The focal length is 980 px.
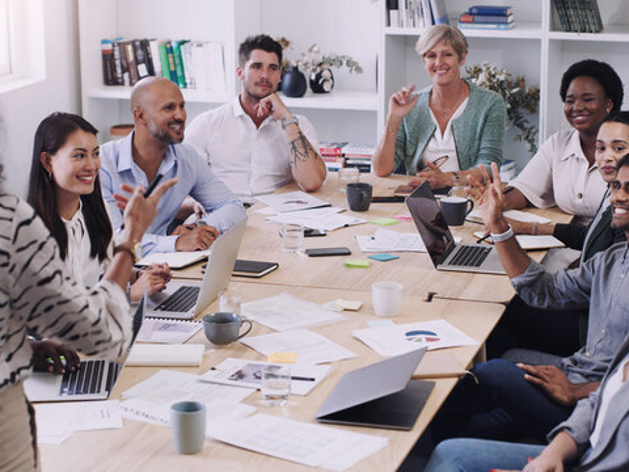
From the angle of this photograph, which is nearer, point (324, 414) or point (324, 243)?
point (324, 414)

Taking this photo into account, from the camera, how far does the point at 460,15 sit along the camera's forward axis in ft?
17.6

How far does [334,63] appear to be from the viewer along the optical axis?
547 centimetres

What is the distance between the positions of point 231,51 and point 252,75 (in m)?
1.09

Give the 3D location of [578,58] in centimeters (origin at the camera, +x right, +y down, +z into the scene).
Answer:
(141, -95, 526)

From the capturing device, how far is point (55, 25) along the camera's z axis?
17.4 feet

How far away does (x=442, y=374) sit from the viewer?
2.28m

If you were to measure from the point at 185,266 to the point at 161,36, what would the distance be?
3.00 metres

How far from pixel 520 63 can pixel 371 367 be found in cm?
353

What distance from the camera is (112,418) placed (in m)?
2.00

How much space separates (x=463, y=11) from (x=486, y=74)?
1.49 feet

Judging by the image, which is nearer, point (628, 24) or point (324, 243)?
point (324, 243)

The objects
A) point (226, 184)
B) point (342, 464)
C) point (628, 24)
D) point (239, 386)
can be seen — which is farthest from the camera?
point (628, 24)

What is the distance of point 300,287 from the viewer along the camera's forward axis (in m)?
2.95

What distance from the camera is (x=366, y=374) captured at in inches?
85.7

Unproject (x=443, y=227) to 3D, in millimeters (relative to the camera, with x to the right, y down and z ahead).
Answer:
(428, -28, 3259)

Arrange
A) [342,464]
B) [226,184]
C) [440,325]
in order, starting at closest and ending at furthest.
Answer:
1. [342,464]
2. [440,325]
3. [226,184]

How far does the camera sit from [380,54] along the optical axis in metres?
5.23

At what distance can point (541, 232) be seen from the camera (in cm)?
357

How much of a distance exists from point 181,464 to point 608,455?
2.74 feet

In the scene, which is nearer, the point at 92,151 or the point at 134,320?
the point at 134,320

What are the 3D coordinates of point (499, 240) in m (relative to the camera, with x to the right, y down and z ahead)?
(0.54, 0.01, 2.88)

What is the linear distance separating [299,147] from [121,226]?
983 millimetres
